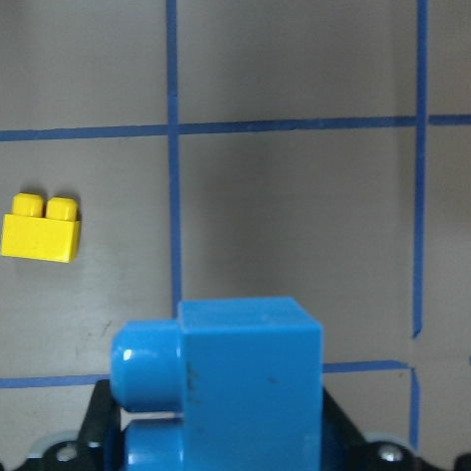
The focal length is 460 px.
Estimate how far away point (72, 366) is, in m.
0.462
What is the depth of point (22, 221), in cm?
43.2
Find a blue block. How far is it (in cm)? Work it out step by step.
Position in the image: (234, 365)
Opposite edges: (112, 384), (321, 384)
Size in pixels = 321 - 112 = 209 px
Real size: about 5.9 cm
Depth = focal length * real size / size in pixels = 460 * 5.9 / 209 = 13.0 cm
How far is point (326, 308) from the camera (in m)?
0.466
